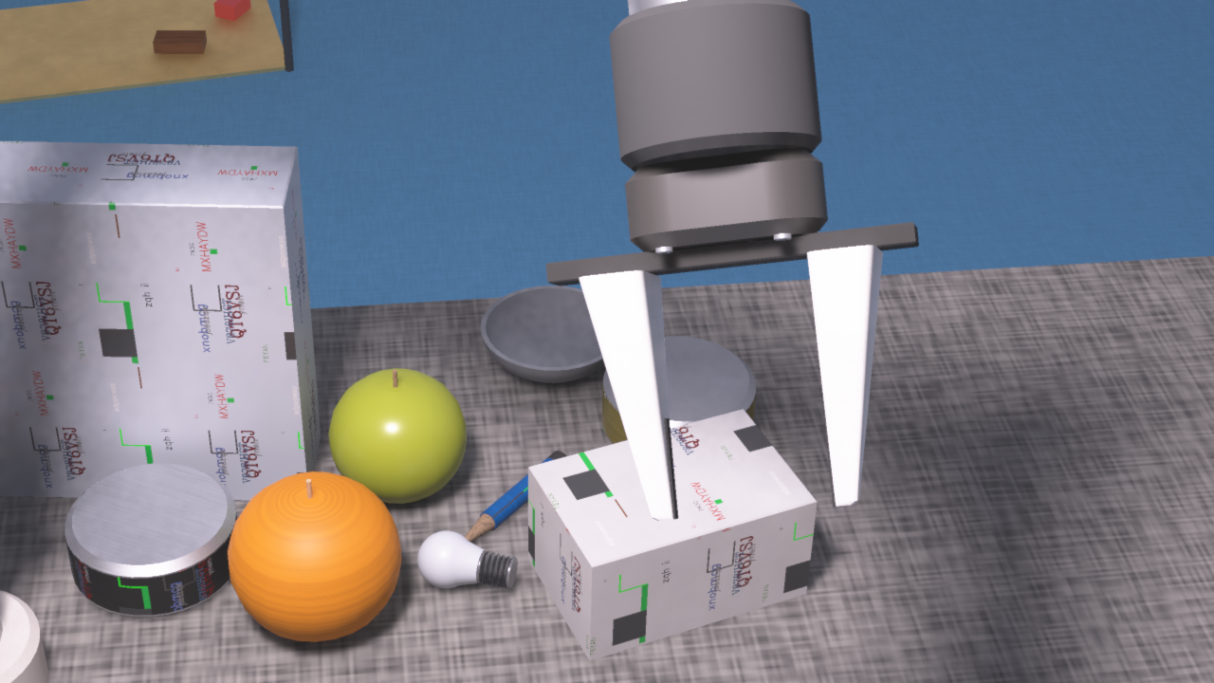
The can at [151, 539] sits 38.8 inches from the camera.
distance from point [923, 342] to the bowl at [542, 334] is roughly 9.0 inches
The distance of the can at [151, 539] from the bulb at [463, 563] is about 6.1 inches.
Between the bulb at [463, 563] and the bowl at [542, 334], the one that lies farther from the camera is the bowl.
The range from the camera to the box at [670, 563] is 37.7 inches.
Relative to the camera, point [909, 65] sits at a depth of 112.1 inches.
